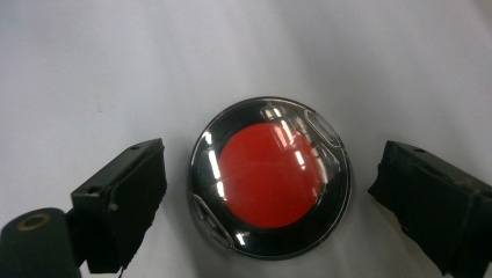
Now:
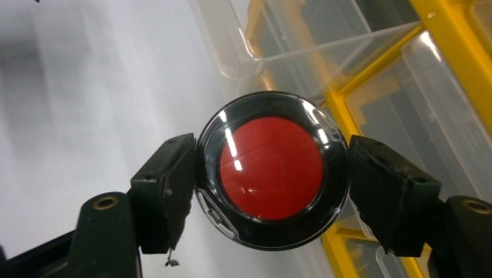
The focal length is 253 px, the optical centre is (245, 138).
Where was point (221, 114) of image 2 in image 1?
moved
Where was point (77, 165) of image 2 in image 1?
[60, 82]
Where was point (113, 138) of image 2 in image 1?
[131, 20]
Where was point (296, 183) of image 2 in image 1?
moved
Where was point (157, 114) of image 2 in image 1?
out of view
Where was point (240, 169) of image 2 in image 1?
moved
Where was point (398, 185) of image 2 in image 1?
on the gripper
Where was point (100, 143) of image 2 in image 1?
[105, 32]
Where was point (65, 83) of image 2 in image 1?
out of view
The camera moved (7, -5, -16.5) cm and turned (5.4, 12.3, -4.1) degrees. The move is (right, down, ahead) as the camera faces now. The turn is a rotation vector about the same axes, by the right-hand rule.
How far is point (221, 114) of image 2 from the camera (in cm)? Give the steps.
Same point in image 1: it moved, so can't triangulate
Depth: about 8.6 cm
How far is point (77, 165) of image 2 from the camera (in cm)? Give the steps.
Same point in image 1: (60, 82)
Lens distortion: small
Corrected for the turn = (60, 82) rotated by (-5.4, -12.3, 4.1) degrees = (-30, 80)
Parallax in x = -30 - 77 = -107 px
Pixels from centre = -30 - 245 = -275 px
Depth = (focal length * move right - pixels from centre * move ahead) / parallax = (253 * 7 - (-275) * (-16.5)) / (-107) = (1771 - 4537.5) / (-107) = -2766.5 / (-107) = 25.9 cm
